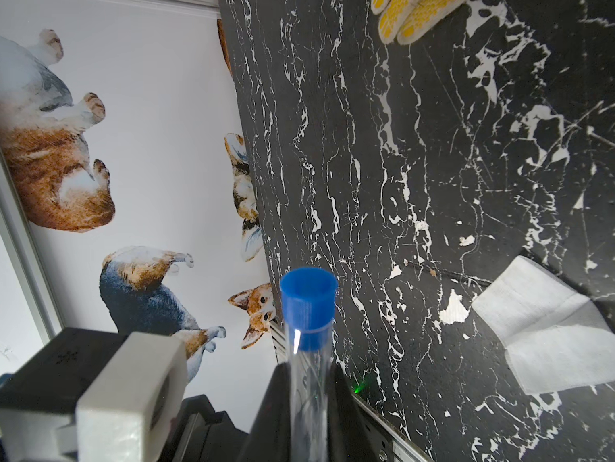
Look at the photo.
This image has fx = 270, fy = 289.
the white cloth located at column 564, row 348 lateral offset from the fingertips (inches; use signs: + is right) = 7.1
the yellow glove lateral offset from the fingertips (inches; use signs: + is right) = 3.3
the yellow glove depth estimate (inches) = 8.9
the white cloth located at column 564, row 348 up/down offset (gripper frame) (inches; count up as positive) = -2.9
